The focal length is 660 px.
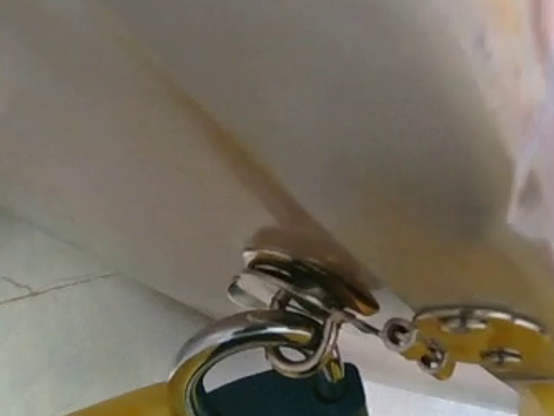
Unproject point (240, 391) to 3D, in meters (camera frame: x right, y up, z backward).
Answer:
(-0.005, -0.025, -0.092)

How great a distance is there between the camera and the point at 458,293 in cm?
8.1

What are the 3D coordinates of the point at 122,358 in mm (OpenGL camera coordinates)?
(-35, -34, -157)

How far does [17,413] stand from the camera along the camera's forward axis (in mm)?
138

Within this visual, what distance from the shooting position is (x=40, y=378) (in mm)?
141

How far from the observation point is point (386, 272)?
0.08 meters

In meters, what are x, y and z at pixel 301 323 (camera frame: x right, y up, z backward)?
(0.003, -0.015, -0.086)

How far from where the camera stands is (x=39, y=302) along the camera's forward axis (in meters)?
0.14

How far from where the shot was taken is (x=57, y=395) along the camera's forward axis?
5.69 inches

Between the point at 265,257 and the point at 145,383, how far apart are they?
8.6 centimetres

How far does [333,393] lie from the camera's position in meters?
0.09

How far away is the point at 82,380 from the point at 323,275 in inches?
3.29

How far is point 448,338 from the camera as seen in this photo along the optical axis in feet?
0.28

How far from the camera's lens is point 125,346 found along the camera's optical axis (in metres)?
0.16
